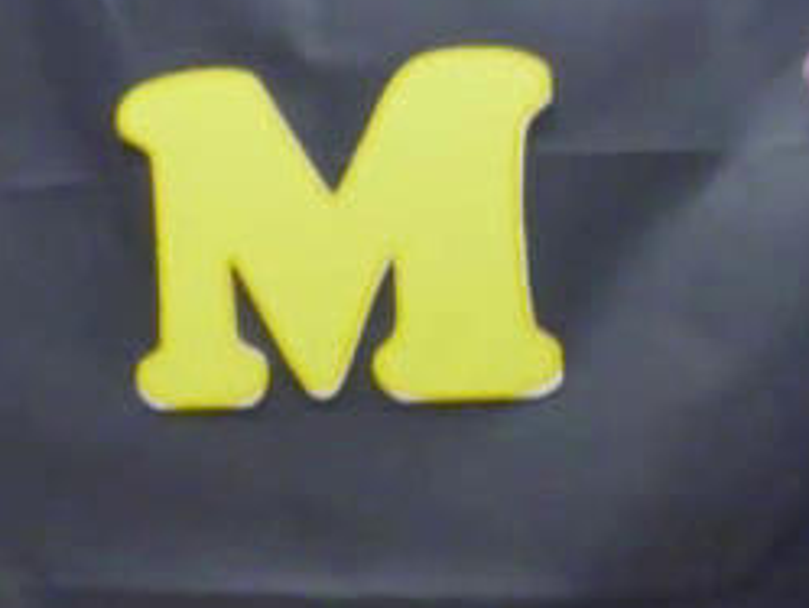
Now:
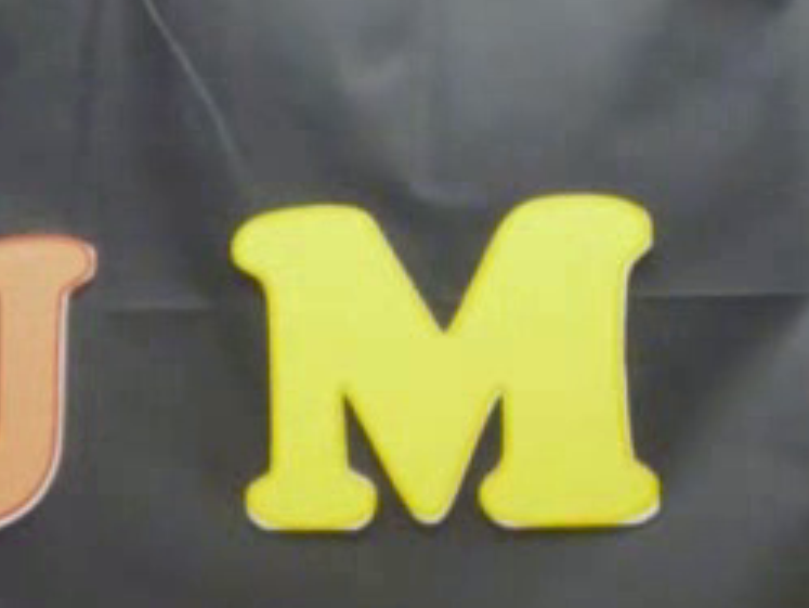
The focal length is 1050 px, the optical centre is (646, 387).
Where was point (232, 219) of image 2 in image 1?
[118, 88]
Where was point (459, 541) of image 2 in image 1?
[354, 417]
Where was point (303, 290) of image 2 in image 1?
[189, 156]
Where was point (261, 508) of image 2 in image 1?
[153, 387]
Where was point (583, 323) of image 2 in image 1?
[478, 182]
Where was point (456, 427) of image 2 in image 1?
[347, 295]
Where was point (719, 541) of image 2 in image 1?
[626, 416]
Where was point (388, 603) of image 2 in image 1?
[282, 484]
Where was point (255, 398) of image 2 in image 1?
[143, 271]
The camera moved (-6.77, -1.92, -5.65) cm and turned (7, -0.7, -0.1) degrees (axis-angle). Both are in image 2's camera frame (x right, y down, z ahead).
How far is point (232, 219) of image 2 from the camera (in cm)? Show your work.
Same point in image 1: (118, 88)
Lens distortion: too large to triangulate
Depth ≈ 82.8 cm
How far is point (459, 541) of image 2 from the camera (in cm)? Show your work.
Same point in image 1: (354, 417)
Lens distortion: too large to triangulate
Depth ≈ 83.2 cm
